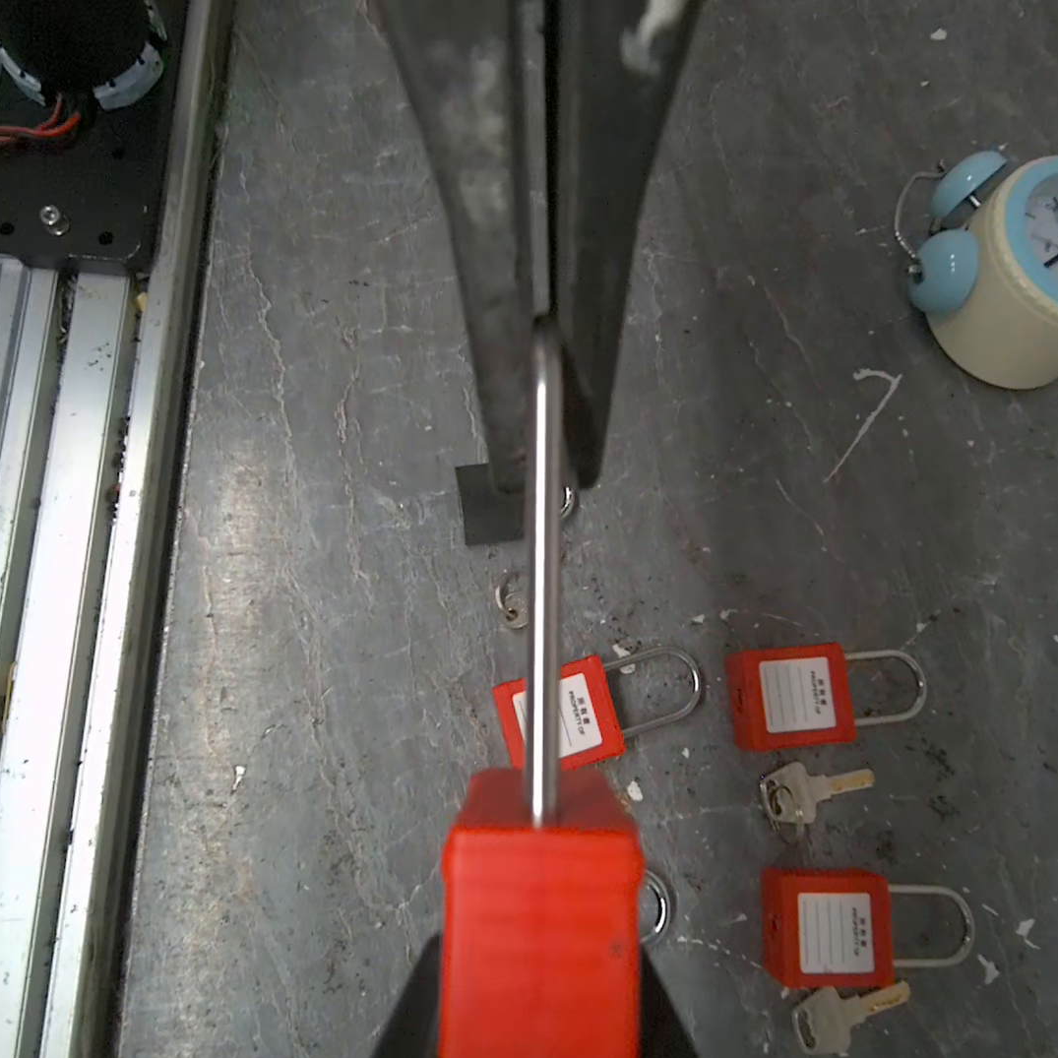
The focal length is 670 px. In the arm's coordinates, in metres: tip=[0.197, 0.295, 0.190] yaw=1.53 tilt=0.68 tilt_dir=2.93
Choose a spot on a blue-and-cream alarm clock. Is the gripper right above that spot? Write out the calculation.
Blue-and-cream alarm clock: pixel (1047, 272)
Where the gripper would land: (527, 967)
Error right in the picture: about 0.247 m
Error up in the picture: about 0.213 m
Picture right, in the arm's axes = (cos(yaw), sin(yaw)) = (cos(1.53), sin(1.53)) = (0.041, 0.999)
Picture up, in the arm's axes = (-sin(yaw), cos(yaw)) = (-0.999, 0.041)
Move = error right * picture right + error up * picture up = 0.247 * (0.041, 0.999) + 0.213 * (-0.999, 0.041) = (-0.203, 0.255) m
Target = tip + move = (0.197, 0.295) + (-0.203, 0.255) = (-0.006, 0.550) m
Length of the move = sqrt((-0.203)^2 + 0.255^2) = 0.326 m
Lined up (within 0.02 m)? 0.326 >= 0.02, so no
